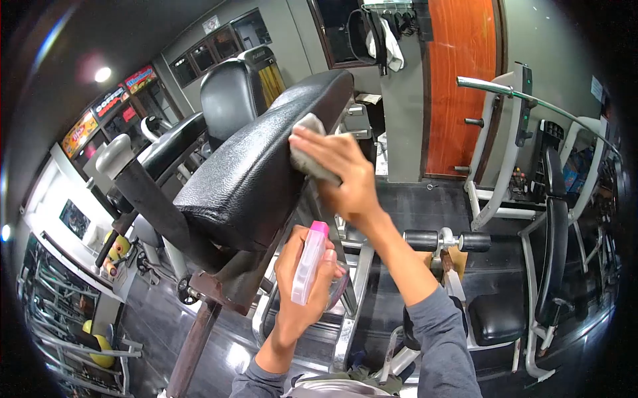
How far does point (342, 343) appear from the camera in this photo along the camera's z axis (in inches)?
38.37

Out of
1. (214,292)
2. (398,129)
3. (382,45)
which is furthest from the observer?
(398,129)

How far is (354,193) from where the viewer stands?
0.237m

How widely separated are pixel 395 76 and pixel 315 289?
1437mm

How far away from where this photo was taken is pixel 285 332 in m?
0.225

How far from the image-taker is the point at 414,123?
1.370m

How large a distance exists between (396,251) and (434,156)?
1.709 metres

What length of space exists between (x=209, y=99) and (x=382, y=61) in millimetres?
1023

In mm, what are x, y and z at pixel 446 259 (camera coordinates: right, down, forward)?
(743, 291, 982)

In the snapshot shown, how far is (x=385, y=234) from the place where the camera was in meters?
0.268

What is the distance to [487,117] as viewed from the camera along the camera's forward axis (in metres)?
0.960

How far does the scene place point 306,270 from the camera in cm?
19.5

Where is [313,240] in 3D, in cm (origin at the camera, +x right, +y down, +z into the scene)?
(-0.3, 3.2, 20.4)

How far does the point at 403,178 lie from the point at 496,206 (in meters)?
0.978

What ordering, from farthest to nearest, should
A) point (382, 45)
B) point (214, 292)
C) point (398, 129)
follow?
point (398, 129) > point (382, 45) > point (214, 292)

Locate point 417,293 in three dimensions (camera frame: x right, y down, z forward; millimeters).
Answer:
(158, 133, 275)

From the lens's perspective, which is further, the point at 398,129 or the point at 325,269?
the point at 398,129

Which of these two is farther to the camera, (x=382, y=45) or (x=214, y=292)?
(x=382, y=45)

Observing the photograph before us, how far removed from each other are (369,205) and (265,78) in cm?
199.5

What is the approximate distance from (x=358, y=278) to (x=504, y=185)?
1181mm

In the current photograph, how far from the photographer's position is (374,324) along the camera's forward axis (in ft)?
3.976

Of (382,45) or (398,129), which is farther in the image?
(398,129)

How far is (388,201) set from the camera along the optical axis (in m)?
1.968
